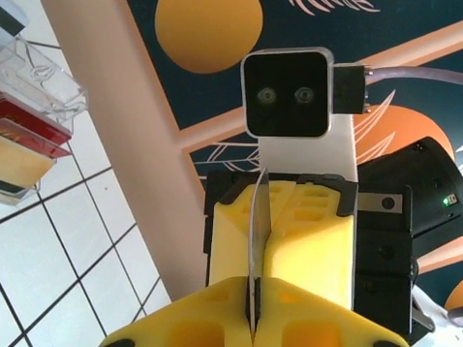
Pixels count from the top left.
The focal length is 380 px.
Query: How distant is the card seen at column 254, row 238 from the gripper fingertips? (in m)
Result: 0.015m
